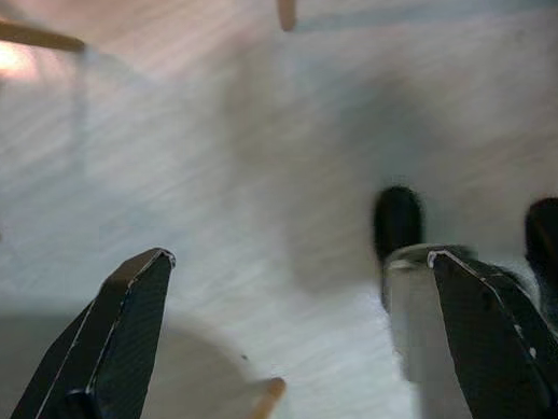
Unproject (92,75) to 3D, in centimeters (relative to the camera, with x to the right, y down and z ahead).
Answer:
(-27.5, -19.7, 63.8)

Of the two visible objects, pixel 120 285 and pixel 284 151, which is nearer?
pixel 120 285

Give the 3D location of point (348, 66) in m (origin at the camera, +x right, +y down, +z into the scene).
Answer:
(0.092, -0.192, 0.584)

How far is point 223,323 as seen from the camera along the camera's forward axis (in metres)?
0.66

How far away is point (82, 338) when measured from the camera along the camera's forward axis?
0.07 m

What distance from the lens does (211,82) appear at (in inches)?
24.15

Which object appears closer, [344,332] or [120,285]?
[120,285]

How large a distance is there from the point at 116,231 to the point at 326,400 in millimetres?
406

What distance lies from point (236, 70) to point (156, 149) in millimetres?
162

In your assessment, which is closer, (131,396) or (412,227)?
(131,396)

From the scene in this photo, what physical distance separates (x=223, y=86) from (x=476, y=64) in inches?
13.29

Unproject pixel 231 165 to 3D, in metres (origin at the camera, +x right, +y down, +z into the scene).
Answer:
(-0.069, -0.063, 0.624)

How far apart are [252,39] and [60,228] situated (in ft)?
1.36

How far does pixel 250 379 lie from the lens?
661 millimetres

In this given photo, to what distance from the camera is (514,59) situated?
56.1 cm

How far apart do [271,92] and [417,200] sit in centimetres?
24.9

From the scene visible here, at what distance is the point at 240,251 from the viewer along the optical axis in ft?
2.10

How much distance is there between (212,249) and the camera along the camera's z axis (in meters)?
0.65

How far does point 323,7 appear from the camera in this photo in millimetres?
578

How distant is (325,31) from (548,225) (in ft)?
1.27

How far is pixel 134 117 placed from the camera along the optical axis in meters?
0.64
